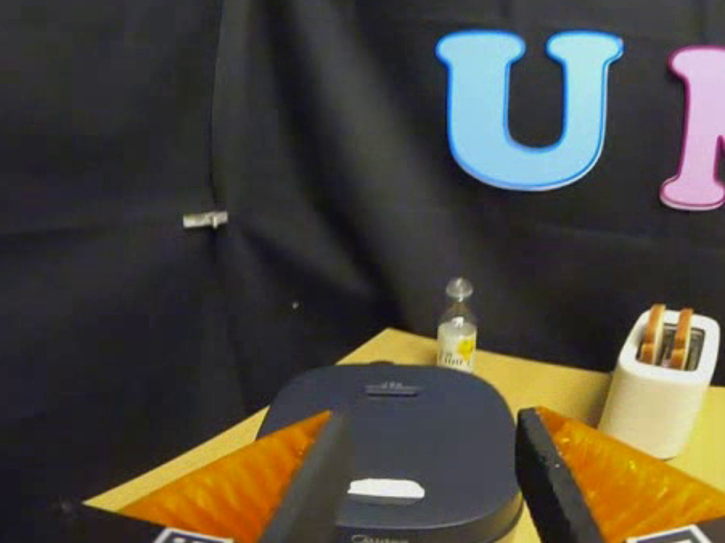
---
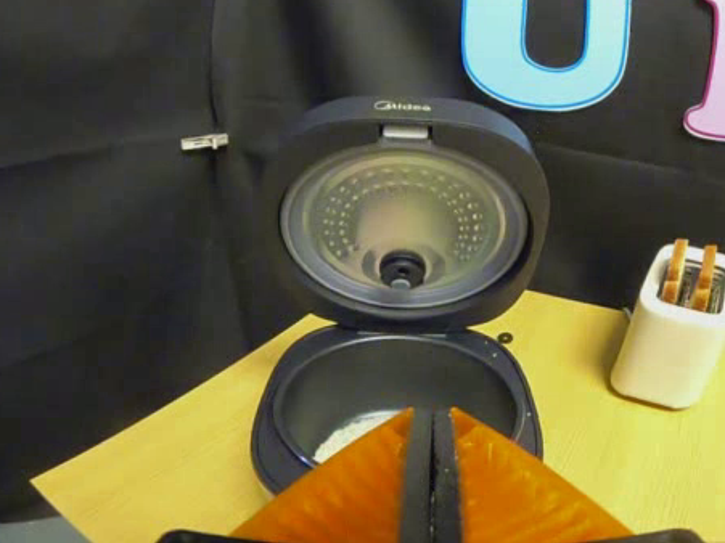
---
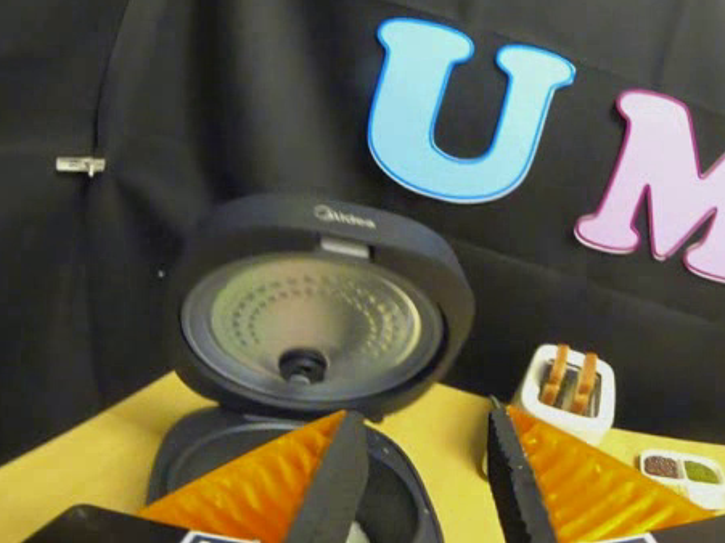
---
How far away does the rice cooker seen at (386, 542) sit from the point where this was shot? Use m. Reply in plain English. Approximately 0.404 m.
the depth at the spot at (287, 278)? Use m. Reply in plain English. 0.368 m from the camera.
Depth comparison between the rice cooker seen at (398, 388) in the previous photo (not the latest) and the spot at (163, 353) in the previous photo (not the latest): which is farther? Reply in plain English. That's the spot at (163, 353) in the previous photo (not the latest).
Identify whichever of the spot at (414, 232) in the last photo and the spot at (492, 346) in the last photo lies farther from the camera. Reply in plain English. The spot at (492, 346) in the last photo is further.
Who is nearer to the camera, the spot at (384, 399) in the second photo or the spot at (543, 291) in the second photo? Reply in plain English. Should be the spot at (384, 399) in the second photo.
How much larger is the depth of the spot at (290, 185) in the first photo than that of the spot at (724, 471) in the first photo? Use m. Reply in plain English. I'd say 0.565 m.
